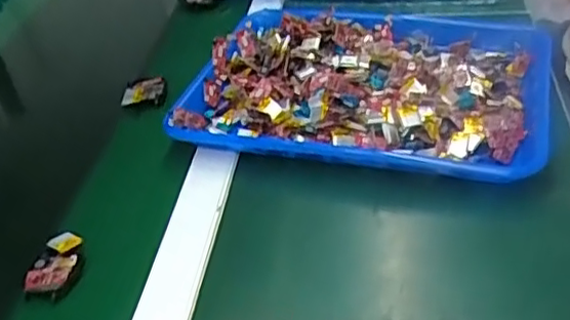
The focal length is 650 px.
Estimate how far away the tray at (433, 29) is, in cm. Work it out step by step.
Edges: (167, 111), (549, 143)
Physical span ≈ 37.8 cm
Span in pixels = √((549 − 167)² + (143 − 111)²) = 383 px
Depth = focal length × physical span ÷ span in pixels = 650 × 37.8 ÷ 383 = 64.2 cm
